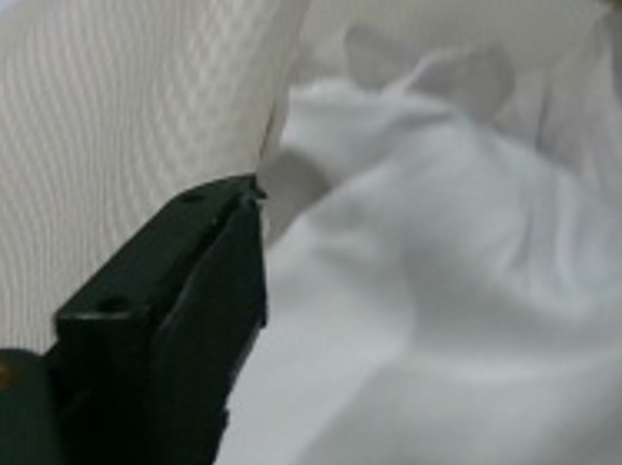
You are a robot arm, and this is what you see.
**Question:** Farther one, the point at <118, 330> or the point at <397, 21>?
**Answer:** The point at <397, 21>

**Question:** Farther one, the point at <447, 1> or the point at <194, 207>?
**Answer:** The point at <447, 1>

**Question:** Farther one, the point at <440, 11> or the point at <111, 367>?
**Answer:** The point at <440, 11>

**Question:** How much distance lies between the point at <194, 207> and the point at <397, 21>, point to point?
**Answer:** 10.9 in

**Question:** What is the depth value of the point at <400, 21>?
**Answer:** 13.5 in

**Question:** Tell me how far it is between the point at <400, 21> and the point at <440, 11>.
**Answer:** 0.8 in

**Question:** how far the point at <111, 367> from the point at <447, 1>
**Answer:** 12.3 in

